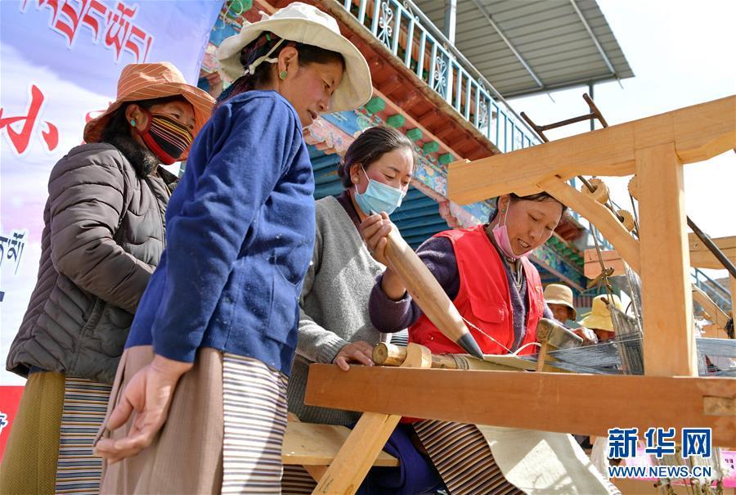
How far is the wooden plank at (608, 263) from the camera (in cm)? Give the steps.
Edge pixels: (583, 266), (624, 266)
Real span ≈ 29.7 cm
Span in pixels = 624 - 583 = 41 px
Focal length ≈ 580 px
Depth = focal length * real span / span in pixels = 580 * 29.7 / 41 = 420.1 cm
